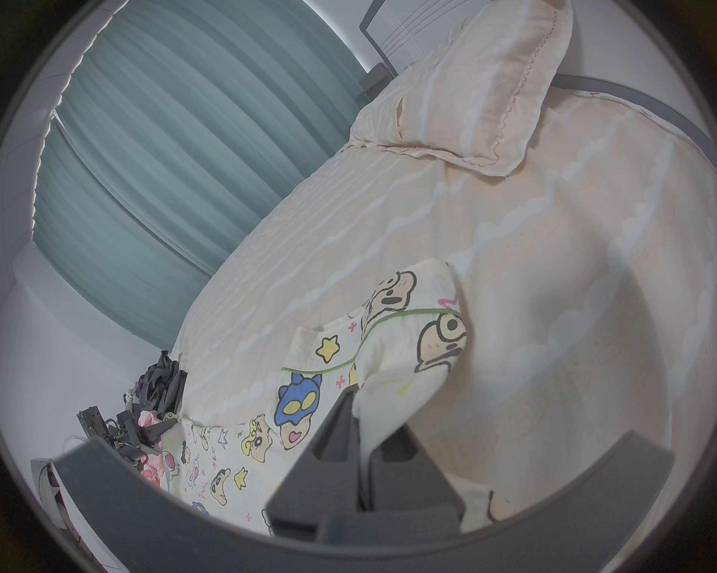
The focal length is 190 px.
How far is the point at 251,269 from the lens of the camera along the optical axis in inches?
17.79

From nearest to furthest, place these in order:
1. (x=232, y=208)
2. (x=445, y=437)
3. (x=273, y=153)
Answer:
1. (x=445, y=437)
2. (x=273, y=153)
3. (x=232, y=208)

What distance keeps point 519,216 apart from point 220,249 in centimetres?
161.2

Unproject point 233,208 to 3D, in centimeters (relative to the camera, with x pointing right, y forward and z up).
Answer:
(-83.4, 109.8, 51.9)

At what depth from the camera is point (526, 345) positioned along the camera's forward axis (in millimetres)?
72

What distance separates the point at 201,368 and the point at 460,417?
1.571 feet

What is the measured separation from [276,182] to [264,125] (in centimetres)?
36.9

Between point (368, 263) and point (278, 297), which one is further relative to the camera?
point (278, 297)

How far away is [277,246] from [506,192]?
0.414 m

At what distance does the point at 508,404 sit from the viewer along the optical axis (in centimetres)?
6.3

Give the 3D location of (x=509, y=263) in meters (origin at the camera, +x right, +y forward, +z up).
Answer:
(0.091, 0.098, 0.014)

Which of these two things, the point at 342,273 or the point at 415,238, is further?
the point at 342,273

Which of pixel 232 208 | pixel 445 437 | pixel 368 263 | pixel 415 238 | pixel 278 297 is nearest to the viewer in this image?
pixel 445 437

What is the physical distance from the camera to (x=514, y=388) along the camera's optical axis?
6.5 cm

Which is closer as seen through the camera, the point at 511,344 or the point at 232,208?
the point at 511,344

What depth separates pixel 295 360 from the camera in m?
0.142

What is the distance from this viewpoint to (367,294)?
160mm

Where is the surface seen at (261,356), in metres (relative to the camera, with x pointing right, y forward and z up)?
(-0.112, 0.200, -0.080)

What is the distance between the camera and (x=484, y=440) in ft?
0.198

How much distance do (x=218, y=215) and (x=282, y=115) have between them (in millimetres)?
765

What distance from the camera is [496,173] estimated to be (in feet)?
0.435

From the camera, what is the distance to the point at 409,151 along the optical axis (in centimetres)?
26.0

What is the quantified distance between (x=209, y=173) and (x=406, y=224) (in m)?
1.393
